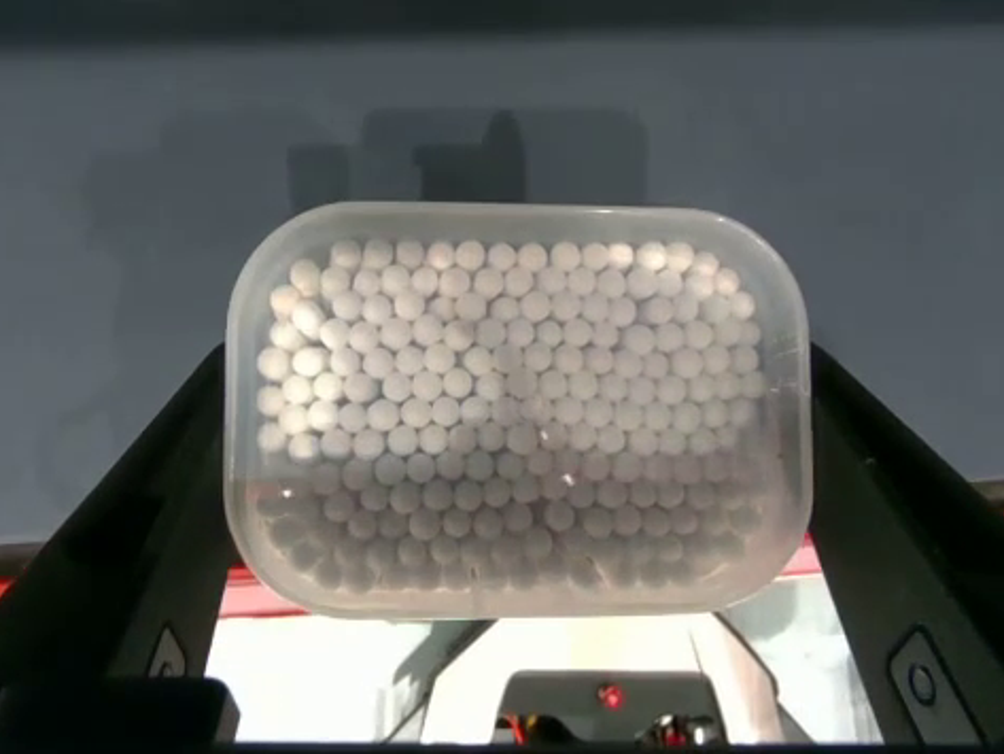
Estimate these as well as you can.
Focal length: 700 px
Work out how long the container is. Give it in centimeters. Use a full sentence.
Physically, the container is about 8.9 cm in length.
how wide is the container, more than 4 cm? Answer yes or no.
Yes
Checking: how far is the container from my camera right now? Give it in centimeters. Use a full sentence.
The camera is separated from the container by 10.6 cm.
